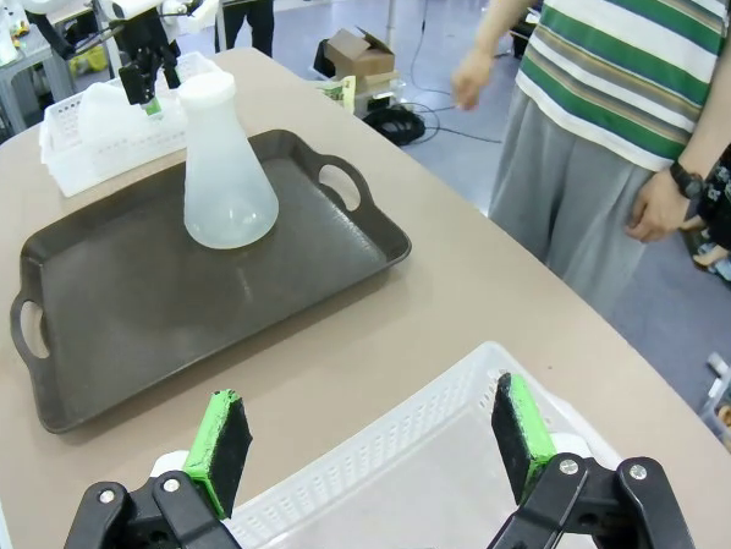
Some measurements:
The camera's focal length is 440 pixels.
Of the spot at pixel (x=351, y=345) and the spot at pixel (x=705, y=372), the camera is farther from the spot at pixel (x=705, y=372).
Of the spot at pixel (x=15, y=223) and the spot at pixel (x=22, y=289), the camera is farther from the spot at pixel (x=15, y=223).
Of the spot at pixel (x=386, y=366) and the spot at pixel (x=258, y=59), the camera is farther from the spot at pixel (x=258, y=59).
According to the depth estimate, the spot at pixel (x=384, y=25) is 3.60 m from the camera.
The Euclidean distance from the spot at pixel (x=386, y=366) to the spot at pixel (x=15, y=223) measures 0.56 m.
